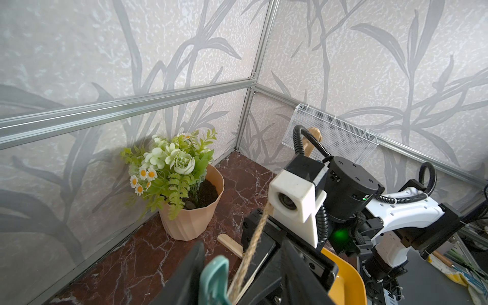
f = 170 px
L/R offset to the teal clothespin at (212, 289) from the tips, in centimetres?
left by 1.3cm
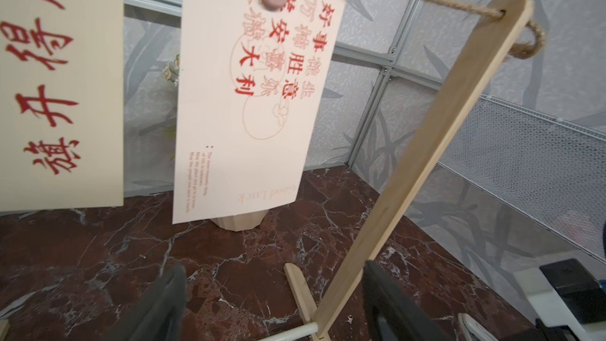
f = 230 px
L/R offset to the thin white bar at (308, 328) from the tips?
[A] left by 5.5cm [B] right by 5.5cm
B
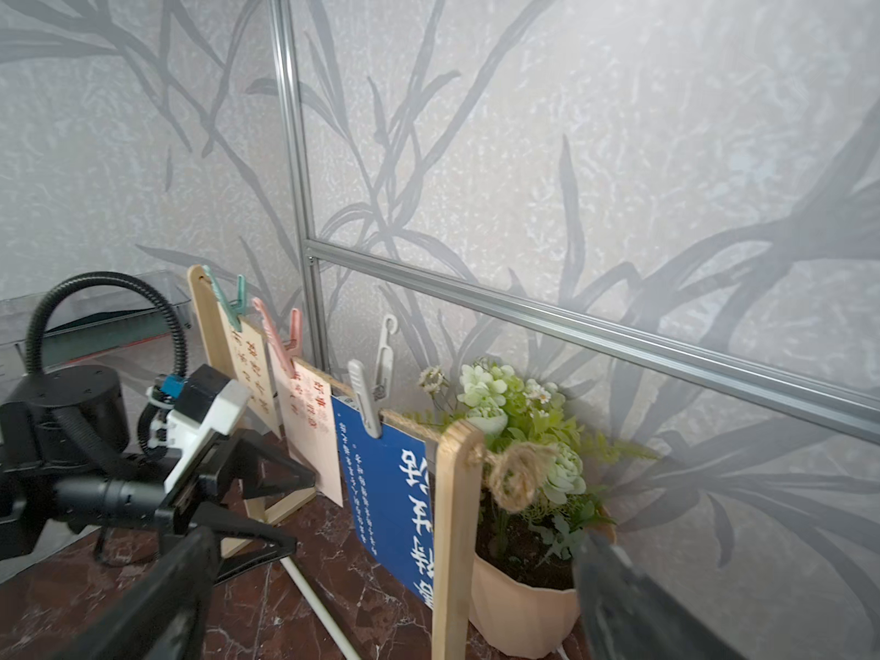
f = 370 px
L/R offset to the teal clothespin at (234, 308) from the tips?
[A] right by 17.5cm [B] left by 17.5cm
B
